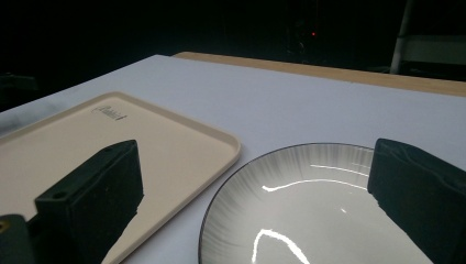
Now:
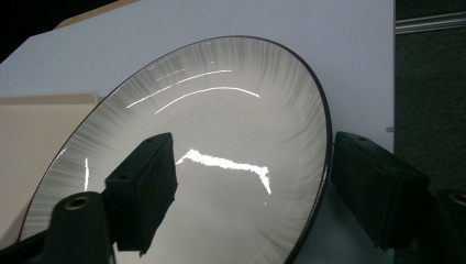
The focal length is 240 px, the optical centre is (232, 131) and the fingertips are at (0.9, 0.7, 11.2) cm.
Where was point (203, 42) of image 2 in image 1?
[369, 149]
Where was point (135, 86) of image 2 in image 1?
[292, 155]
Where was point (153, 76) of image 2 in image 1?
[309, 153]
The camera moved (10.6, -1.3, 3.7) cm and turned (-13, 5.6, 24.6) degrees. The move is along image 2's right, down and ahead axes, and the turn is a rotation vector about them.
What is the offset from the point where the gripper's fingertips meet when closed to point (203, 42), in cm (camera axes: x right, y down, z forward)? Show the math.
Same point in image 1: (369, 149)
Lens distortion: small
Without the rotation = (369, 149) rotated by (13, -5.6, -24.6) degrees = (328, 43)
Disparity in x = 328 - 203 = 125 px
Pixels from centre = 328 - 232 = 96 px
Depth = (focal length * move right - pixels from centre * move ahead) / disparity = (240 * 10.6 - 96 * 3.7) / 125 = (2544 - 355.2) / 125 = 2188.8 / 125 = 17.5 cm
Right of the camera = (x - centre x) * depth / focal length = (203 - 232) * 17.5 / 240 = -2.1 cm
Down from the camera = (y - centre y) * depth / focal length = (42 - 131) * 17.5 / 240 = -6.5 cm
From the fingertips = (right, down, depth) - fingertips = (-2.1, -6.5, 17.5) - (0.9, 0.7, 11.2) = (-3.0, -7.2, 6.3) cm
If I closed now, would that point be between the fingertips? no
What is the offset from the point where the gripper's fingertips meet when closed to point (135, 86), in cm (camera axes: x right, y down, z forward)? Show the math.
Same point in image 1: (292, 155)
Lens distortion: small
Without the rotation = (292, 155) rotated by (13, -5.6, -24.6) degrees = (262, 80)
Disparity in x = 262 - 135 = 127 px
Pixels from centre = 262 - 232 = 30 px
Depth = (focal length * move right - pixels from centre * move ahead) / disparity = (240 * 10.6 - 30 * 3.7) / 127 = (2544 - 111) / 127 = 2433 / 127 = 19.2 cm
Right of the camera = (x - centre x) * depth / focal length = (135 - 232) * 19.2 / 240 = -7.8 cm
Down from the camera = (y - centre y) * depth / focal length = (86 - 131) * 19.2 / 240 = -3.6 cm
From the fingertips = (right, down, depth) - fingertips = (-7.8, -3.6, 19.2) - (0.9, 0.7, 11.2) = (-8.7, -4.3, 8.0) cm
If I closed now, would that point be between the fingertips? no
